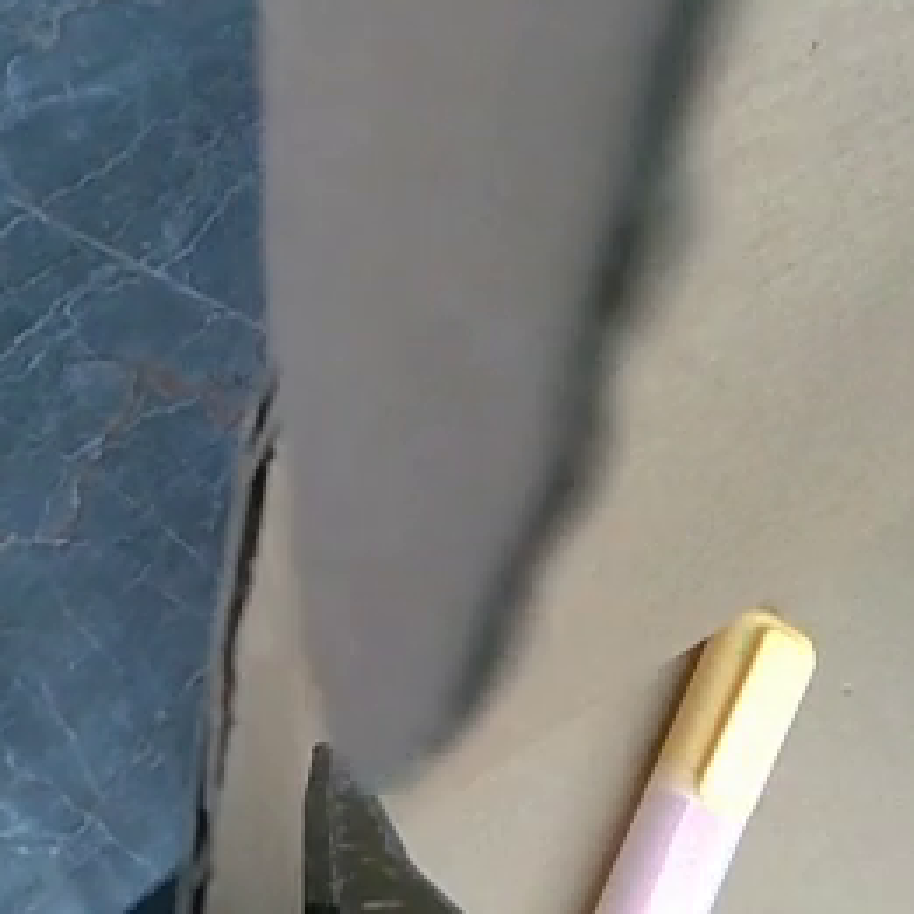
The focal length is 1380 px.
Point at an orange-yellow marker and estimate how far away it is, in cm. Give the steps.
Position in the image: (758, 667)
Edge pixels: (640, 806), (737, 846)
Apparent span = √((737 - 640)² + (846 - 806)²) = 105 px
Physical span ≈ 2.2 cm
Distance = focal length · physical span / apparent span = 1380 · 2.2 / 105 = 28.9 cm
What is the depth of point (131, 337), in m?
0.270
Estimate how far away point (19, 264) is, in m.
0.263
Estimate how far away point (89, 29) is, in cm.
26.8
